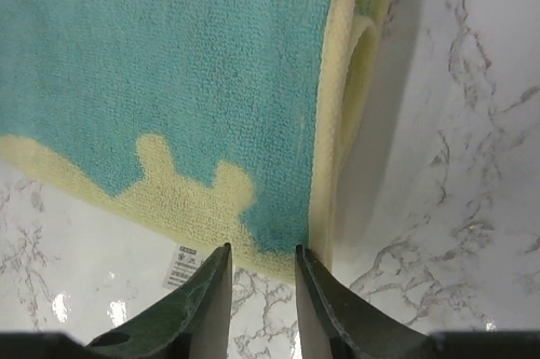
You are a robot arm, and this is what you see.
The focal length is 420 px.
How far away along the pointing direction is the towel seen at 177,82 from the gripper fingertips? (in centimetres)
About 5.7 cm
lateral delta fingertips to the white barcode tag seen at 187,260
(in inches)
Left 1.5 in
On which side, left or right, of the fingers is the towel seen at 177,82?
Left
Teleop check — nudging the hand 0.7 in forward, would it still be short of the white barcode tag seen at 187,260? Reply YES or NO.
YES
